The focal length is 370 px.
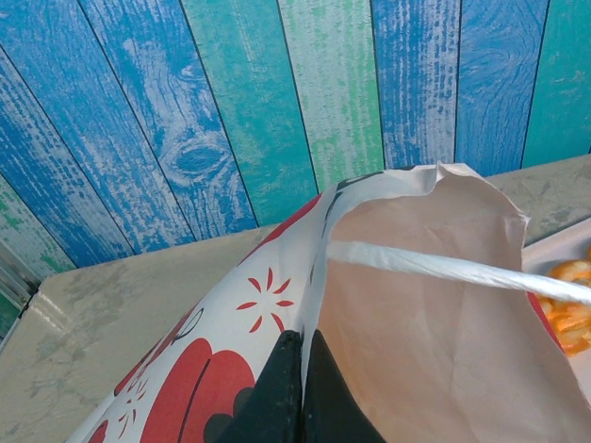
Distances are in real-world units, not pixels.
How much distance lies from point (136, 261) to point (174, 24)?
311mm

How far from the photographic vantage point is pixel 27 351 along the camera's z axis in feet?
1.414

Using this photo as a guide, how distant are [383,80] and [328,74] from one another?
6.5 centimetres

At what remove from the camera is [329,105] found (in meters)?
0.441

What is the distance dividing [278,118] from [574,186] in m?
0.372

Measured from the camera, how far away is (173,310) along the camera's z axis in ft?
1.414

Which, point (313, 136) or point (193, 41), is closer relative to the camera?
point (193, 41)

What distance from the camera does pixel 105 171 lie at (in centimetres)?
46.7

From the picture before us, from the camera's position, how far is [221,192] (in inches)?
19.71

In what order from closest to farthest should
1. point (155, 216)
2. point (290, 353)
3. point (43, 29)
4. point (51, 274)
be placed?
point (290, 353)
point (43, 29)
point (155, 216)
point (51, 274)

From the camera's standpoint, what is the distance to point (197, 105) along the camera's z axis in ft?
1.408

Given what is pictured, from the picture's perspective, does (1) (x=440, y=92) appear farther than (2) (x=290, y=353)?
Yes

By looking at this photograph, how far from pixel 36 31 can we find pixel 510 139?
1.849 ft

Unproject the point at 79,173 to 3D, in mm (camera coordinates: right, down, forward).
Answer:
(-274, -60, 466)

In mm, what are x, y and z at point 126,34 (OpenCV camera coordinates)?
(-174, -193, 378)

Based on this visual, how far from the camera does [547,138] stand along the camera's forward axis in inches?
19.05

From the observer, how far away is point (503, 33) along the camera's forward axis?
0.404m

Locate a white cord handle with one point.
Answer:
(438,270)
